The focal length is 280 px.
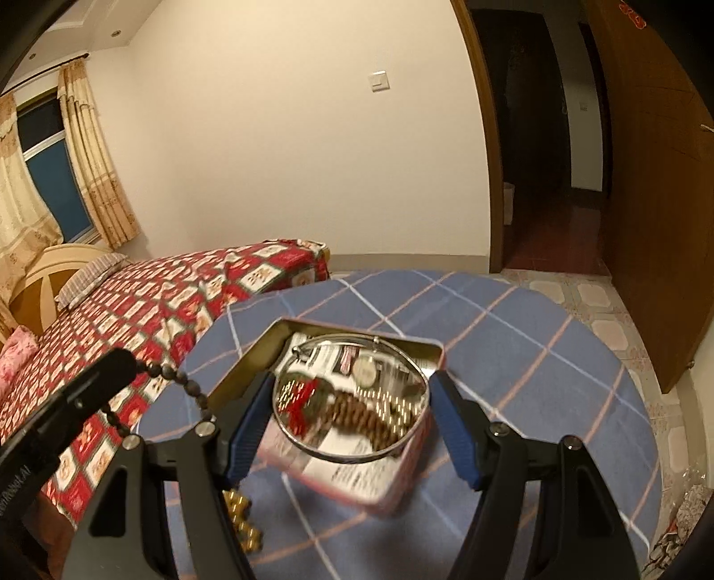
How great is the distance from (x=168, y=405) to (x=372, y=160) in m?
1.300

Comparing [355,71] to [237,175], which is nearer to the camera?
[355,71]

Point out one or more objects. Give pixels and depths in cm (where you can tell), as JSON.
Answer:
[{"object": "watch", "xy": [364, 370]}, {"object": "thin silver bangle", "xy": [404, 442]}, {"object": "tin", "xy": [357, 486], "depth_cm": 18.1}, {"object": "brown bead string", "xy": [357, 413]}, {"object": "blue checked cloth", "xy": [536, 357], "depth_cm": 22.2}]

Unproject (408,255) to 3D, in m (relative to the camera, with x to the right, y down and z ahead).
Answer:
(0.331, -0.273, 1.484)

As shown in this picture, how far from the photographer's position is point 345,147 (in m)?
1.213

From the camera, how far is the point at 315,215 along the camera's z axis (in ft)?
5.028

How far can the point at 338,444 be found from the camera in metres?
0.218

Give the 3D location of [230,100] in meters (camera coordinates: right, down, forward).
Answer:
(-0.710, -1.223, 1.181)

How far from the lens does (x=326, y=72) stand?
969 mm

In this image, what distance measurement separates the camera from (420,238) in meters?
1.392

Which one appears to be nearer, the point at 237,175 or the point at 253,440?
the point at 253,440

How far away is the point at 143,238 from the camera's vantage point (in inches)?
69.64

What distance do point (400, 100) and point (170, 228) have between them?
2.049 meters

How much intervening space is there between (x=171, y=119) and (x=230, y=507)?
2267 mm

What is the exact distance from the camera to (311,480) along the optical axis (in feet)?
0.527

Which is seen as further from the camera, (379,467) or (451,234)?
(451,234)

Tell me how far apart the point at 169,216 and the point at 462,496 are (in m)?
2.550

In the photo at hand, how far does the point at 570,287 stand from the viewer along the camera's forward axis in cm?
108.2
